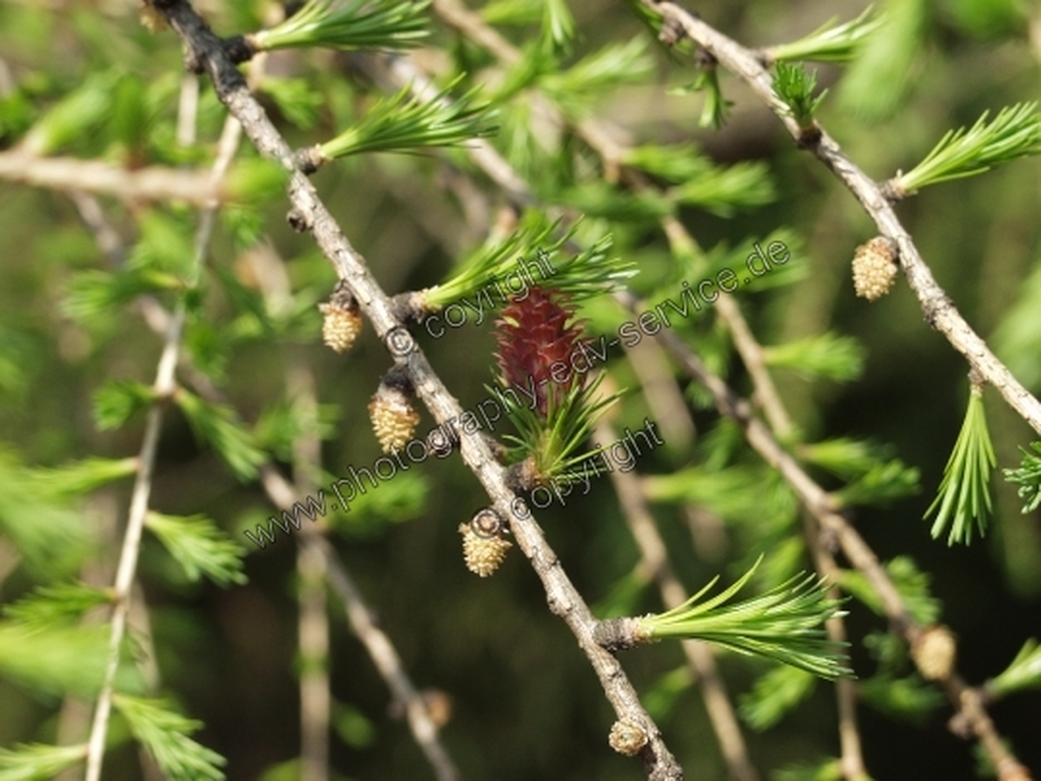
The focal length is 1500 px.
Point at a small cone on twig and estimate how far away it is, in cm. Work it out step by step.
Location: (394, 411)
Endpoints: (394, 452), (396, 367)
Apparent span = √((396 - 394)² + (452 - 367)²) = 85 px
Physical span ≈ 1.2 cm
Distance from the camera = focal length · physical span / apparent span = 1500 · 1.2 / 85 = 21.2 cm
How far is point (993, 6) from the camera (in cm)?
22.8
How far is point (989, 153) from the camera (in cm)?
22.1
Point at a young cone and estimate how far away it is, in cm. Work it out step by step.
Location: (540, 348)
Endpoints: (534, 288), (548, 417)
Apparent span = √((548 - 534)² + (417 - 288)²) = 130 px
Physical span ≈ 1.9 cm
Distance from the camera = focal length · physical span / apparent span = 1500 · 1.9 / 130 = 21.9 cm
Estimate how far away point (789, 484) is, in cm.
28.3
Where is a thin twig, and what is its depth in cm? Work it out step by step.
Location: (835, 535)
Endpoints: (623, 292), (1028, 778)
Apparent span = √((1028 - 623)² + (778 - 292)²) = 633 px
Physical span ≈ 11.8 cm
Distance from the camera = focal length · physical span / apparent span = 1500 · 11.8 / 633 = 28.0 cm
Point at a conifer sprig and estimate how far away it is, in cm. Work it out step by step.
Location: (758, 623)
Endpoints: (633, 619), (843, 614)
Apparent span = √((843 - 633)² + (619 - 614)²) = 210 px
Physical span ≈ 2.8 cm
Distance from the camera = focal length · physical span / apparent span = 1500 · 2.8 / 210 = 20.0 cm
